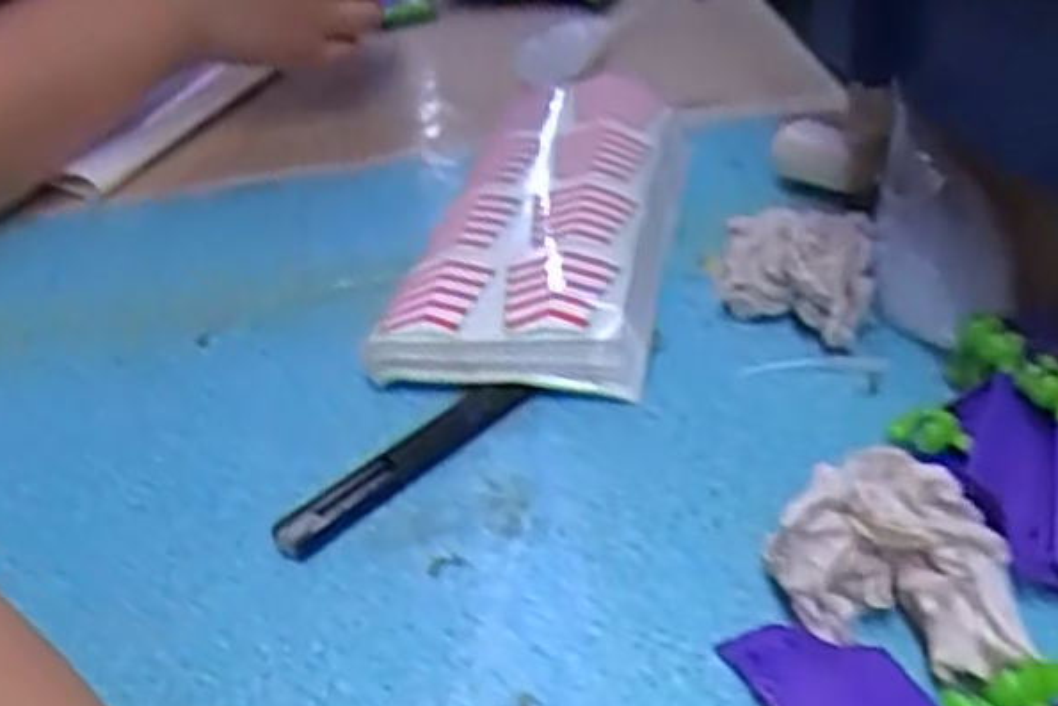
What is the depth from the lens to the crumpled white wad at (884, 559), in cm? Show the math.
Opposite edges: (764, 563), (1010, 563)
Physical size across the view ≈ 6.8 cm
Apparent size = 1010 - 764 = 246 px
Focal length ≈ 1220 px
Distance = focal length × physical size / apparent size = 1220 × 6.8 / 246 = 33.7 cm
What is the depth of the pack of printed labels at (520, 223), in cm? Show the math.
Opposite edges: (602, 74), (602, 397)
Physical size across the view ≈ 14.6 cm
Apparent size = 397 - 74 = 323 px
Distance = focal length × physical size / apparent size = 1220 × 14.6 / 323 = 55.1 cm
